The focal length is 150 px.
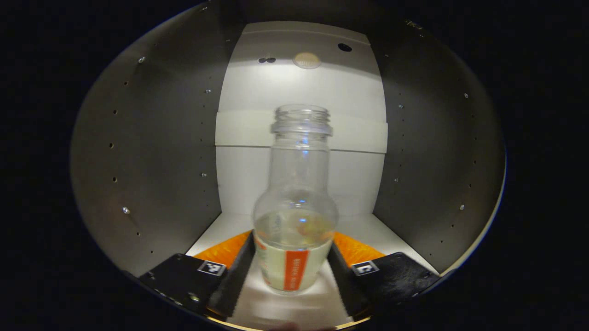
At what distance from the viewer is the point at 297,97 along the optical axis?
0.25 metres

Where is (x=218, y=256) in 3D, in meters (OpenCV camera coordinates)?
(-0.056, 0.077, 0.082)

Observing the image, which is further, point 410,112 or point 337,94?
point 337,94

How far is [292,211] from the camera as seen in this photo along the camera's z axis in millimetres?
88

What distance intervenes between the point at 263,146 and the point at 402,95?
29.8 centimetres

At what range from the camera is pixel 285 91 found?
0.25 metres

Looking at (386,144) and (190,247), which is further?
(386,144)

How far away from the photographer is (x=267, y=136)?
0.853 ft

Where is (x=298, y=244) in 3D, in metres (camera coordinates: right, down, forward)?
(0.004, 0.057, 0.084)

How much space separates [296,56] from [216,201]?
15.19 inches

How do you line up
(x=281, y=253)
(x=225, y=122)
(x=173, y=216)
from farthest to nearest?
(x=225, y=122)
(x=173, y=216)
(x=281, y=253)

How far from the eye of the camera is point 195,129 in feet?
0.61

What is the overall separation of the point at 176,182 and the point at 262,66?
28.9cm

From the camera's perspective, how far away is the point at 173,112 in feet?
0.42

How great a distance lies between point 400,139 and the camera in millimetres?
225

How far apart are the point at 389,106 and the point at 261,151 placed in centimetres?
29.1

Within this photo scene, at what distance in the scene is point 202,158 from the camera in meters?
0.21
